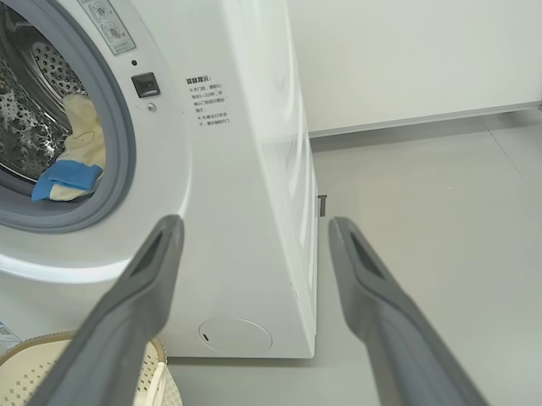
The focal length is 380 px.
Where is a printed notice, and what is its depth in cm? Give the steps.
Location: (206, 92)
Opposite edges: (202, 76), (213, 125)
Span in pixels = √((213 − 202)² + (125 − 76)²) = 50 px
Physical span ≈ 4.1 cm
Depth = focal length × physical span ÷ span in pixels = 380 × 4.1 ÷ 50 = 31.2 cm
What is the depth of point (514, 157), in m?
0.801
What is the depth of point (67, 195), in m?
0.464
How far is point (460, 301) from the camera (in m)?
0.574
